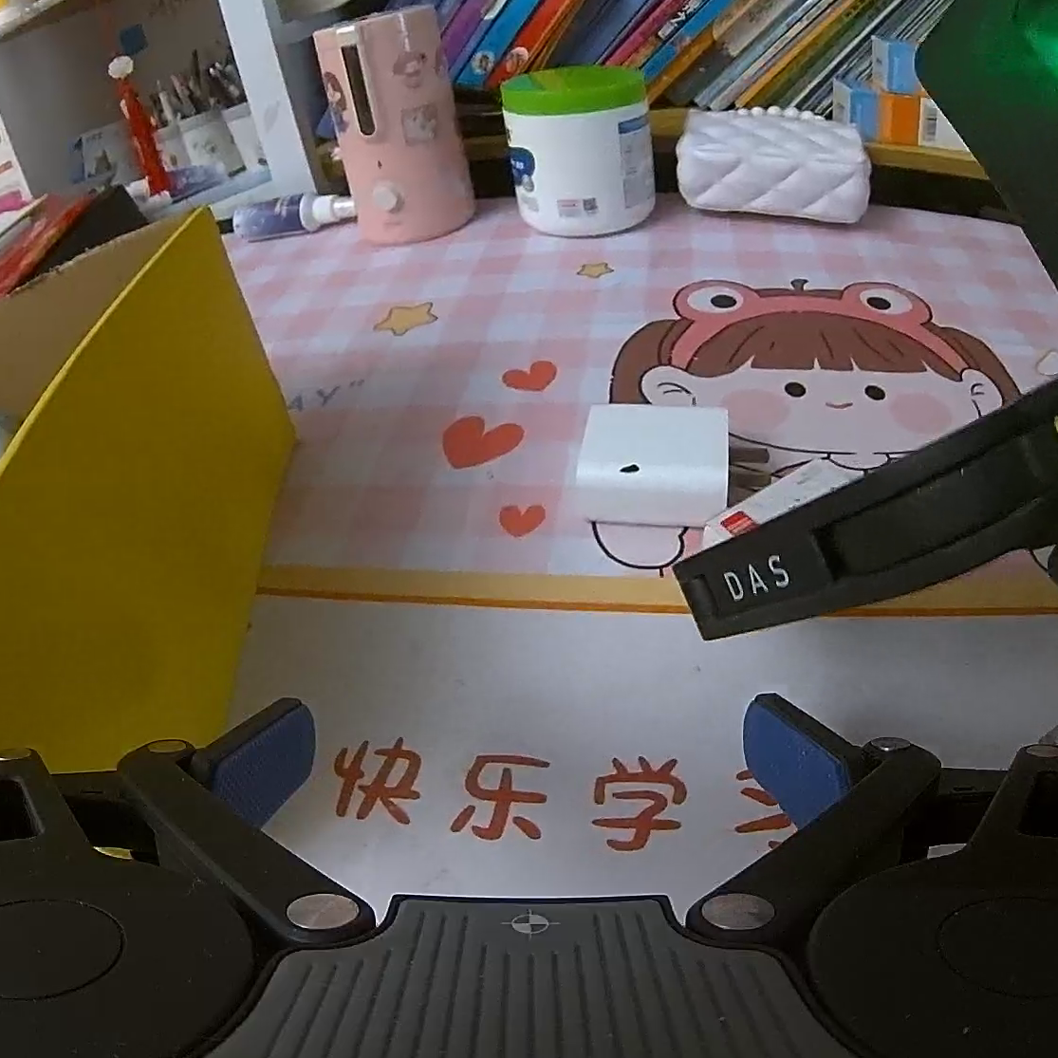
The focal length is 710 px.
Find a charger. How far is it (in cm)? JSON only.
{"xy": [652, 465], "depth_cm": 23.0}
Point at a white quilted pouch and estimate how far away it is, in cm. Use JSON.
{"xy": [773, 169], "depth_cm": 37.6}
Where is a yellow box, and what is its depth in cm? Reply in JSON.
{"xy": [85, 487], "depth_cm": 15.3}
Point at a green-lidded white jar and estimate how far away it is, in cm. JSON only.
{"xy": [579, 150], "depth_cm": 37.6}
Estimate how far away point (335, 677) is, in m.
0.220
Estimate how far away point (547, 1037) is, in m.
0.045
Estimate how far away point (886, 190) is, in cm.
43.8
